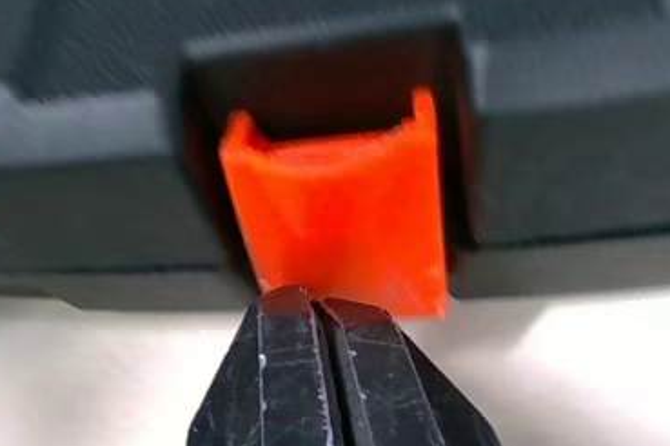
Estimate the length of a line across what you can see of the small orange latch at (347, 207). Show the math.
Physical size ≈ 2.6 cm
Endpoints: (237, 215), (441, 201)
Size in the image = √((441 − 237)² + (215 − 201)²) = 204 px
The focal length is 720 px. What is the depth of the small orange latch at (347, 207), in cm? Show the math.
Distance from the camera = focal length × physical size ÷ size in the image = 720 × 2.6 ÷ 204 = 9.2 cm
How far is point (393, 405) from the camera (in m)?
0.075
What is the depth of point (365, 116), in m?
0.087
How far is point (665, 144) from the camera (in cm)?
7.6
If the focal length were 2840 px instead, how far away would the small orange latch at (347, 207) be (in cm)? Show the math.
Distance from the camera = focal length × physical size ÷ size in the image = 2840 × 2.6 ÷ 204 = 36.2 cm
